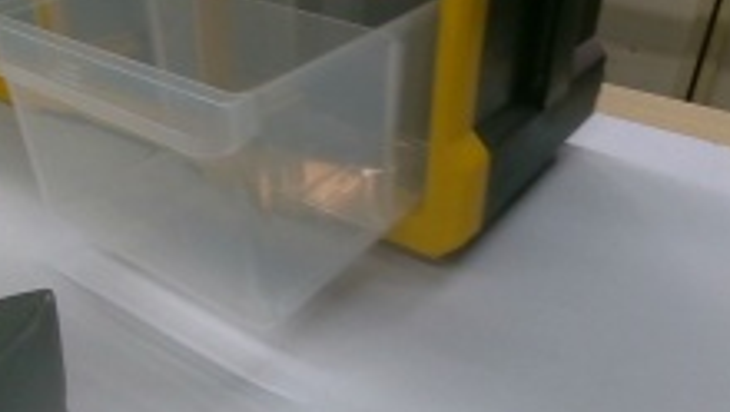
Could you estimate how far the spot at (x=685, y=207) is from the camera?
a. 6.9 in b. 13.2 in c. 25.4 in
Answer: b
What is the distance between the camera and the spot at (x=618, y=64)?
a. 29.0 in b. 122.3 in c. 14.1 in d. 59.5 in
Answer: d
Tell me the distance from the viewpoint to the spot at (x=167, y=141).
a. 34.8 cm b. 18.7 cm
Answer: b
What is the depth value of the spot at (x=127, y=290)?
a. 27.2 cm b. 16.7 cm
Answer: a
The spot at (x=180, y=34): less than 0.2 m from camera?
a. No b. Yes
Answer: a
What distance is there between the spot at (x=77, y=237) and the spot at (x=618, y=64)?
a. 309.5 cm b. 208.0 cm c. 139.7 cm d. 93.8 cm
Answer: c
